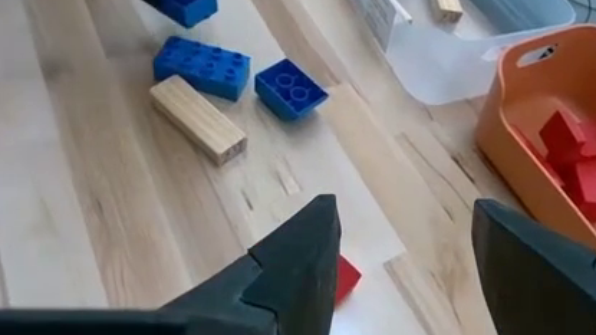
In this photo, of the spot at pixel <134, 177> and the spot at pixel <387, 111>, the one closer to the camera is the spot at pixel <134, 177>.
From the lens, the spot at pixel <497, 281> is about 9.0cm away.
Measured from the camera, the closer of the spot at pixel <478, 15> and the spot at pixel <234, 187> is the spot at pixel <234, 187>.
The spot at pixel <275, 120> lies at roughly 36.4cm from the camera.
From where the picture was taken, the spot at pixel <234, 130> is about 33.7cm away.
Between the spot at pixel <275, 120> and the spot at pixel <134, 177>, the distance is 10.6cm.
